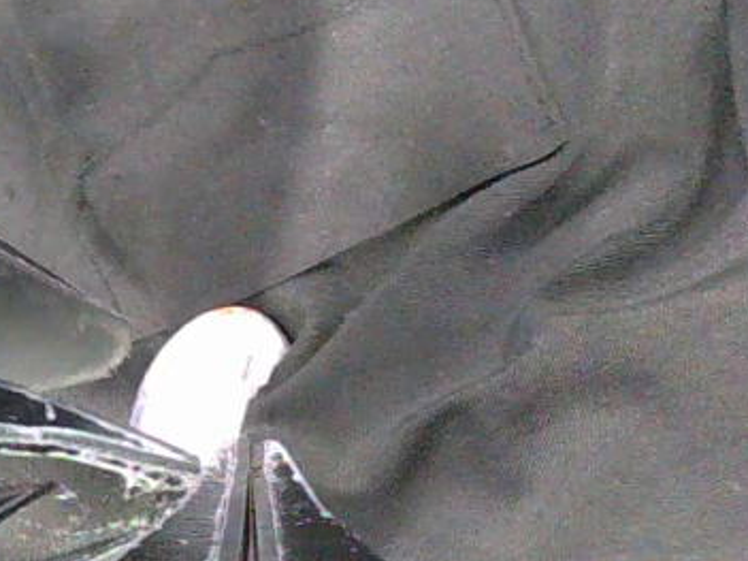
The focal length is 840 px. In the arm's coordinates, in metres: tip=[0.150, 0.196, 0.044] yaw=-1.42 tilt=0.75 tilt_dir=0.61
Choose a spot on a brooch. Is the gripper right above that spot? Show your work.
Brooch: at (207, 382)
Going straight down, the gripper lands at: (289, 427)
Error right in the picture ≈ -0.005 m
Error up in the picture ≈ 0.016 m
Picture right, in the arm's axes = (cos(yaw), sin(yaw)) = (cos(-1.42), sin(-1.42)) = (0.150, -0.989)
Picture up, in the arm's axes = (-sin(yaw), cos(yaw)) = (0.989, 0.150)
Move = error right * picture right + error up * picture up = -0.005 * (0.150, -0.989) + 0.016 * (0.989, 0.150) = (0.015, 0.007) m
New position = tip + move = (0.150, 0.196) + (0.015, 0.007) = (0.165, 0.203) m
Length of the move = sqrt(0.015^2 + 0.007^2) = 0.017 m
Lined up (within 0.02 m)? 0.017 < 0.02, so yes
